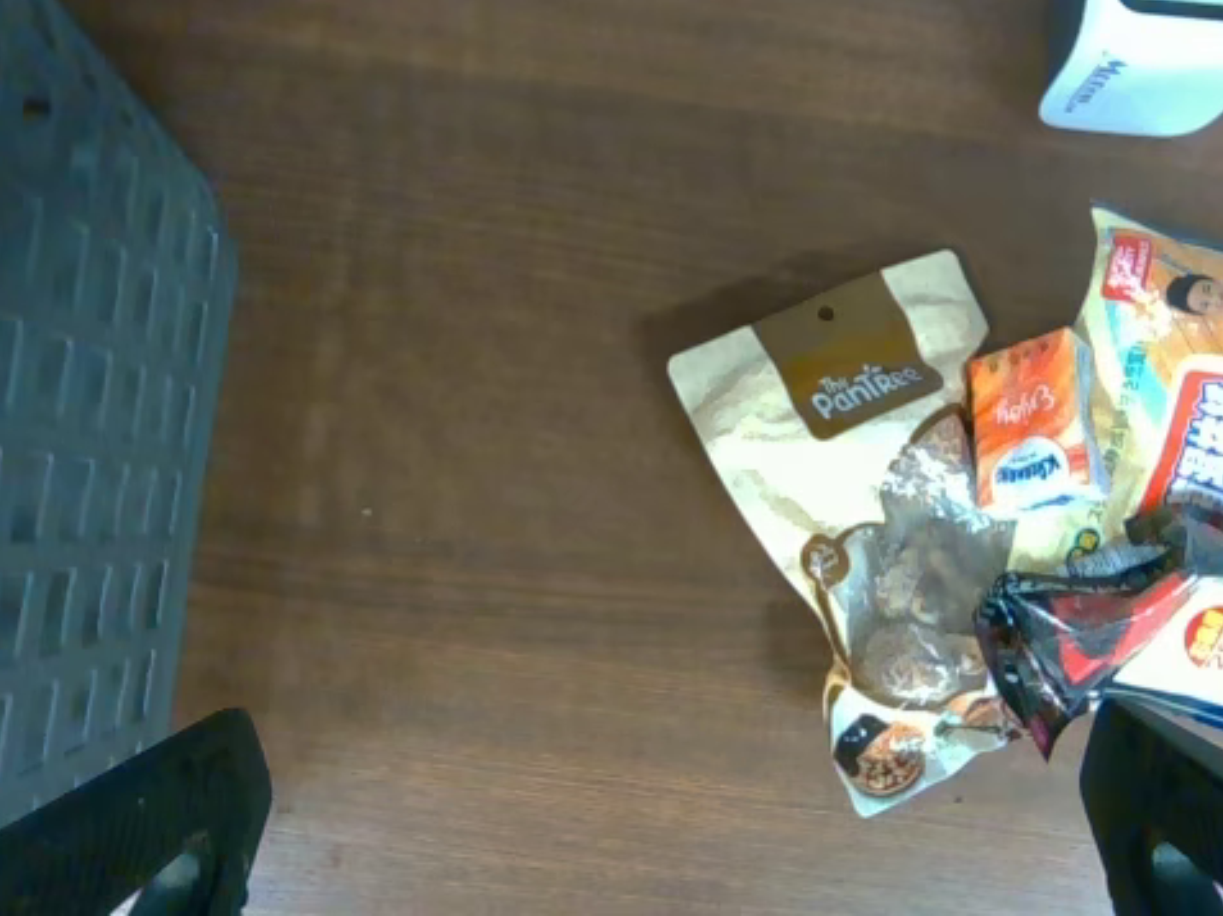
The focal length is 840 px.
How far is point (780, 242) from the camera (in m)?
0.413
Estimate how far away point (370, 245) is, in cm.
40.5
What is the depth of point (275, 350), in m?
0.398
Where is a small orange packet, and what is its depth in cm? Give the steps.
Position in the image: (1042, 468)
Edges: (1023, 342), (1044, 507)
Size in the image = √((1044 − 1023)² + (507 − 342)²) = 166 px
True size ≈ 7.4 cm
Depth = focal length × true size ÷ size in the image = 840 × 7.4 ÷ 166 = 37.4 cm
